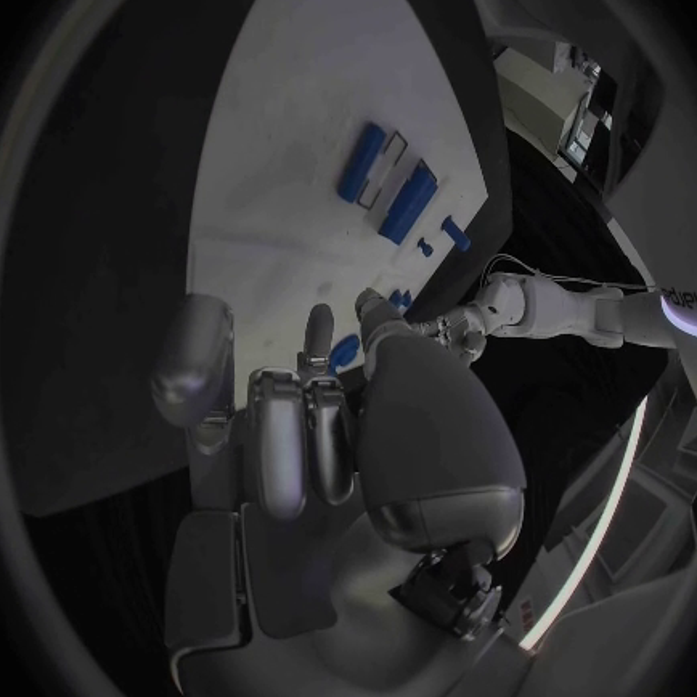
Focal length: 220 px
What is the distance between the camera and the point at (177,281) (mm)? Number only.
129
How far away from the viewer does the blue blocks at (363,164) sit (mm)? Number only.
136
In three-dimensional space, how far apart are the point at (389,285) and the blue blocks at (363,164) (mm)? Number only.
179
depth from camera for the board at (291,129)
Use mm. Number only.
104
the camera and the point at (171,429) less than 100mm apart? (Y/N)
N
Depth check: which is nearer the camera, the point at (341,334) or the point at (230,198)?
point at (230,198)
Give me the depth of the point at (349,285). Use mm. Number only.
238
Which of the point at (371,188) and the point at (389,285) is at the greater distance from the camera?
point at (389,285)
